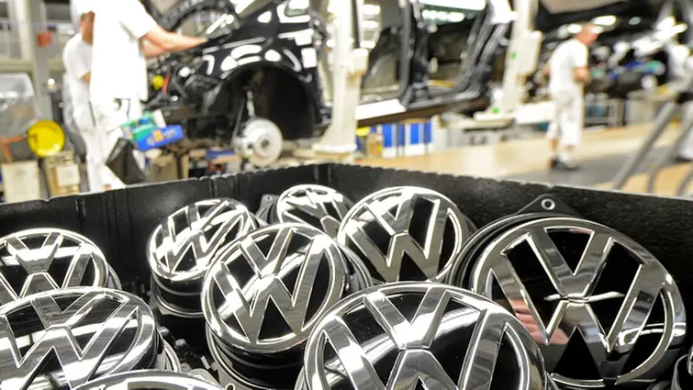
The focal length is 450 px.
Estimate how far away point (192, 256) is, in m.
0.98
